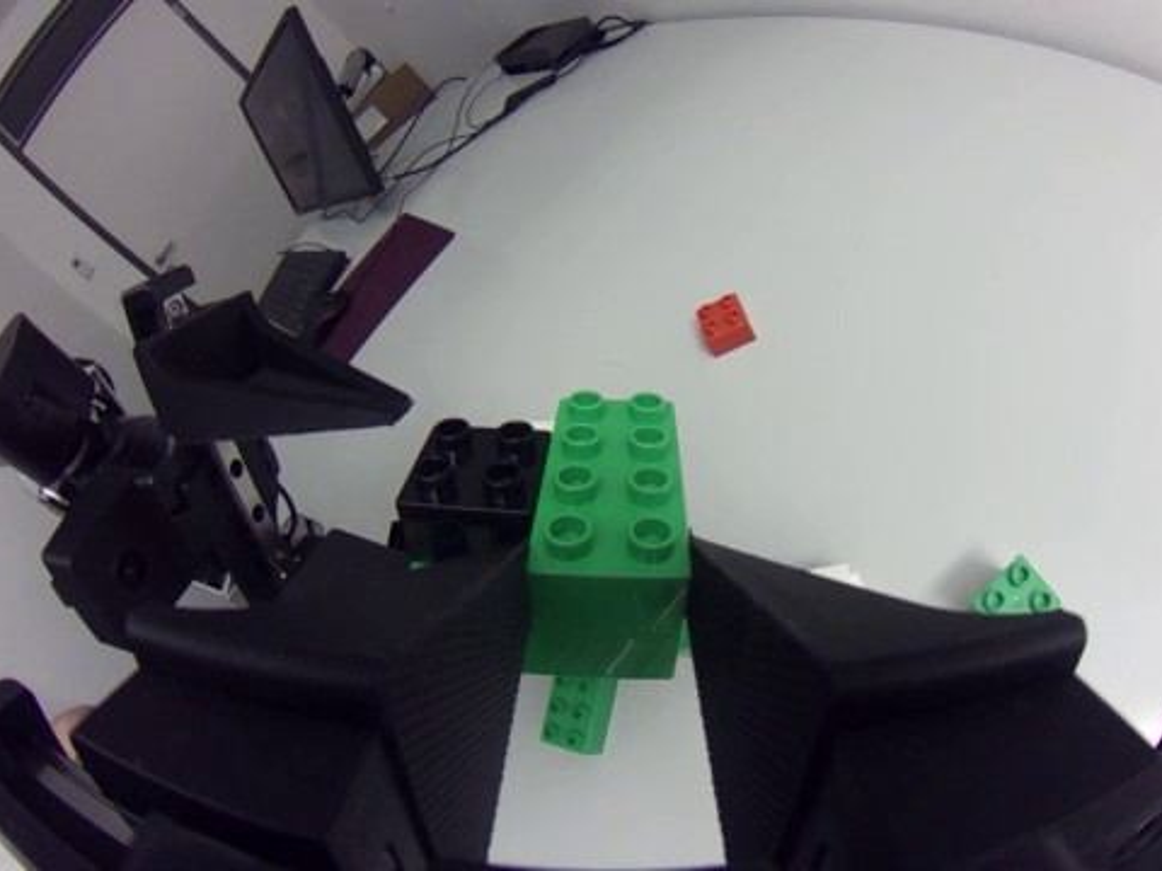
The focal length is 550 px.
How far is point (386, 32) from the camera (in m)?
1.572
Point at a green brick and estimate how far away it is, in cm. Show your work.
Position in the image: (613, 533)
Endpoints: (534, 532), (686, 538)
Apparent size = √((686 - 534)² + (538 - 532)²) = 152 px
Real size ≈ 3.0 cm
Distance = focal length × real size / apparent size = 550 × 3.0 / 152 = 10.9 cm
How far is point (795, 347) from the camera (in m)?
0.343
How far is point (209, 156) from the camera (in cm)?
186.3
